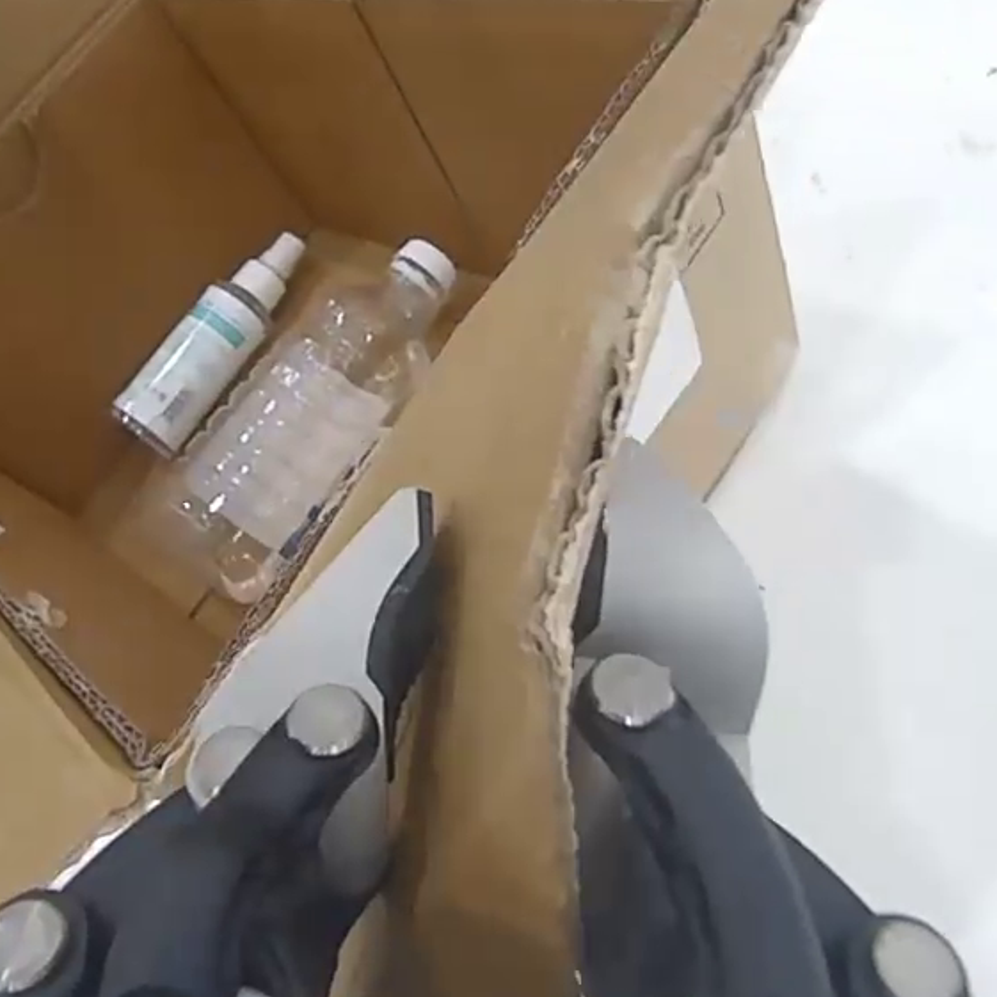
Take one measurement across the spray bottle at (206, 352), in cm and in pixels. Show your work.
Actual size ≈ 13.3 cm
Edges: (138, 436), (299, 239)
Apparent size = √((299 − 138)² + (436 − 239)²) = 254 px
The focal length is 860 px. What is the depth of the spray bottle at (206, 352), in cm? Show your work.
Distance from the camera = focal length × actual size ÷ apparent size = 860 × 13.3 ÷ 254 = 45.0 cm
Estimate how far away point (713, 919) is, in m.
0.07
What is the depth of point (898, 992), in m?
0.07
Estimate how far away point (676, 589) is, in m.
0.10
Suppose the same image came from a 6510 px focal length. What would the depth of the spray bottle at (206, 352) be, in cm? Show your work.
Distance from the camera = focal length × actual size ÷ apparent size = 6510 × 13.3 ÷ 254 = 340.9 cm
